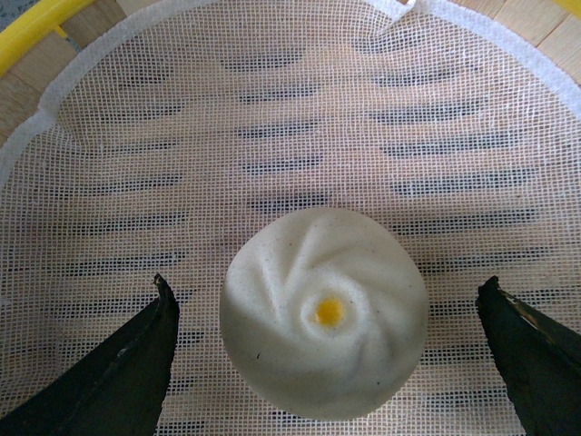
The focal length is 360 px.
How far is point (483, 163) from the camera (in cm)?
12.4
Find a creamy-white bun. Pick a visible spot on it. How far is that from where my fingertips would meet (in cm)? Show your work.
Where the fingertips would meet: pixel (321, 300), depth ≈ 10.2 cm
Creamy-white bun: pixel (318, 370), depth ≈ 8.0 cm
Forward = object depth − fingertip depth = 8.0 − 10.2 = -2.2 cm
Right of the fingertips ≈ -0.3 cm
Down from the fingertips ≈ 1.1 cm
Straight-line distance = √(forward² + right² + down²) = √((-2.2)² + (-0.3)² + 1.1²) = 2.5 cm
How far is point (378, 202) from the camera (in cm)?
12.4
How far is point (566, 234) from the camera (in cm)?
11.7
